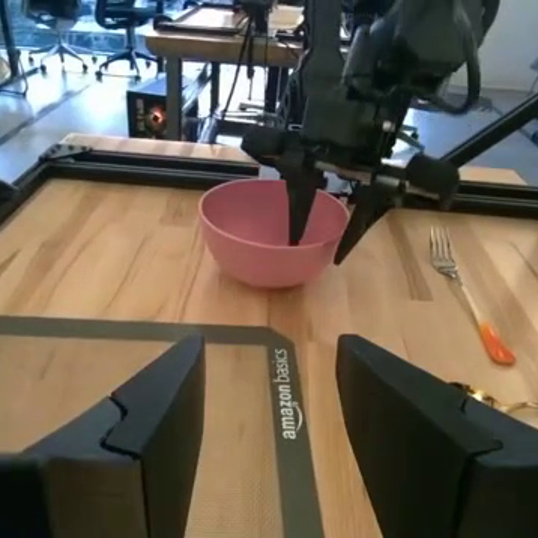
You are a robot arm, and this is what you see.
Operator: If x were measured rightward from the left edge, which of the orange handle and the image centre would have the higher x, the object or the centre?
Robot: the object
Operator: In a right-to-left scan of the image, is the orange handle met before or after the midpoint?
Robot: before
